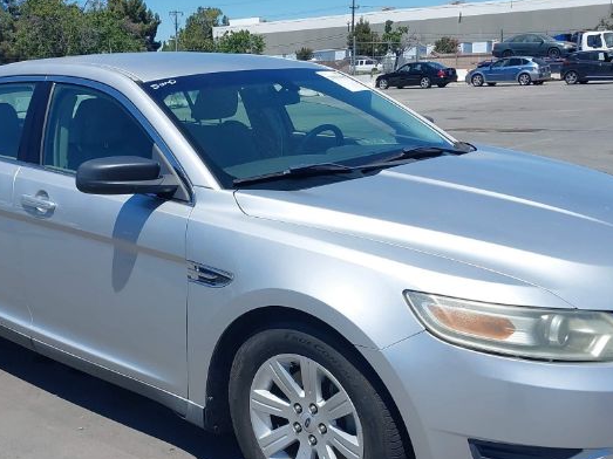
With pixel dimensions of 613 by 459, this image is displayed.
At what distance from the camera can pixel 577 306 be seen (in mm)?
2790

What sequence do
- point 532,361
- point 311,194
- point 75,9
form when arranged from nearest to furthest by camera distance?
point 532,361 < point 311,194 < point 75,9

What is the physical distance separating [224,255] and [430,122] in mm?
2152

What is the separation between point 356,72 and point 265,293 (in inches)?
2735

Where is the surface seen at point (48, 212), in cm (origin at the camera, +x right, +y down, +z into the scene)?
(-122, -8, 412)

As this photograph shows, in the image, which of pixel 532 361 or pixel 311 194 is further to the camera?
pixel 311 194

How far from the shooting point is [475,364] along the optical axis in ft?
9.03

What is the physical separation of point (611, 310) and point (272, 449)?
1364 mm

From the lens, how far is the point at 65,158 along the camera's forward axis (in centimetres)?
424

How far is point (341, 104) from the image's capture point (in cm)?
465

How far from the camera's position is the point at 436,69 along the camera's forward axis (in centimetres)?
4752

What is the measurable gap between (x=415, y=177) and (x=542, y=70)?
1665 inches

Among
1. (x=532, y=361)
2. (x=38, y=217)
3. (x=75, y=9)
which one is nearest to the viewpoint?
(x=532, y=361)

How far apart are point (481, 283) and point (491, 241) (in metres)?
0.24

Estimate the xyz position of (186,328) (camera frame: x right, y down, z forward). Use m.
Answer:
(-0.49, 0.40, 3.54)

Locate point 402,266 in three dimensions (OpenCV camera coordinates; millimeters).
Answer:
(322, 124, 2942)

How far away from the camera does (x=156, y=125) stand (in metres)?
3.83

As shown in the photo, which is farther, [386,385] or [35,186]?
[35,186]

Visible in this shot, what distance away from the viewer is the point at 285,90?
14.6 ft

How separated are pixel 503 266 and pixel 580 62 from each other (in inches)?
1605

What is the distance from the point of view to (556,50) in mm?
51061

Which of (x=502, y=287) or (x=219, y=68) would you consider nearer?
(x=502, y=287)

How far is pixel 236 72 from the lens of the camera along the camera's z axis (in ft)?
14.6
